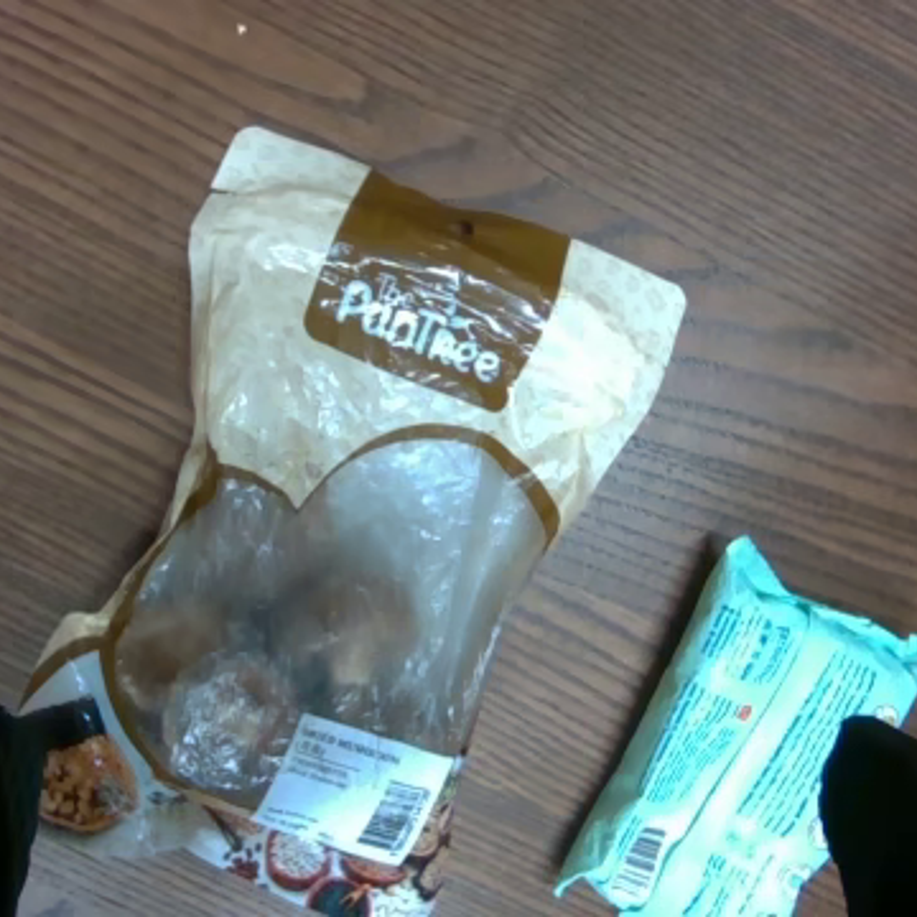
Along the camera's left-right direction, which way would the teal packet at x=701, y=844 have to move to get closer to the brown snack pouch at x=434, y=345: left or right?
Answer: left
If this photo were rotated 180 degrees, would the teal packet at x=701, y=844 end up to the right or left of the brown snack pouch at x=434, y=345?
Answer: left
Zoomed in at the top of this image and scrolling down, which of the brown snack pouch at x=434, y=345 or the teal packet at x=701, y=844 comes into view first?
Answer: the brown snack pouch
